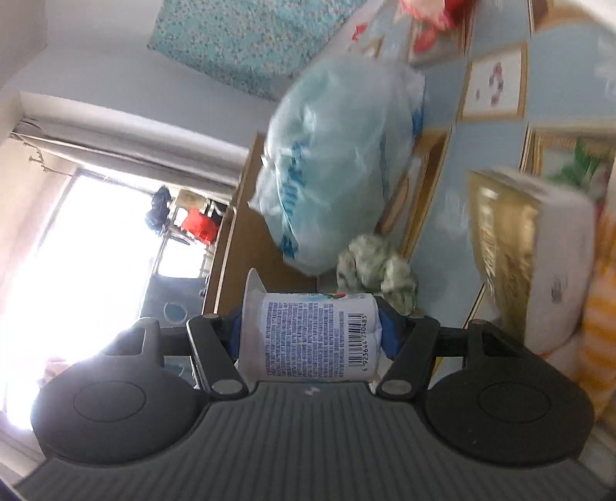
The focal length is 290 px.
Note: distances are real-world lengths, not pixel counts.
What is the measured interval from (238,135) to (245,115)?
20.5 centimetres

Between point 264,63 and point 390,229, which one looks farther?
point 264,63

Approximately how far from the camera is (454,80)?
193mm

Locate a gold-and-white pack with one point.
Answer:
(531, 247)

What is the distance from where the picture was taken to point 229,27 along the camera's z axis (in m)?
1.402

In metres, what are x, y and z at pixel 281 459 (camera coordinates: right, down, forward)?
(-0.005, 0.039, 0.039)

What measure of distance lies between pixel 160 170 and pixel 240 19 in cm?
108.7

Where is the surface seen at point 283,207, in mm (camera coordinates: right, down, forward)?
(-25, -26, 263)

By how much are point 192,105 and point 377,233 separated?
1748 millimetres

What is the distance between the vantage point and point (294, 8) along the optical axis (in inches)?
50.88

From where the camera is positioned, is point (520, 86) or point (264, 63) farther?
point (264, 63)

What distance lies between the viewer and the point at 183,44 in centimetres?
149.3

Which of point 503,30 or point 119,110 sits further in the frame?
point 119,110

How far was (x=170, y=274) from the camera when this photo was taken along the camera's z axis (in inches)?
102.07

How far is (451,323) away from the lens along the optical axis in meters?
0.158

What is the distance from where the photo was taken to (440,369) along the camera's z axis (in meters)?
0.138

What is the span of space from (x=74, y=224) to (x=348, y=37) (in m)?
3.106

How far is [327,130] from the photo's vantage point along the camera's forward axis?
0.223 meters
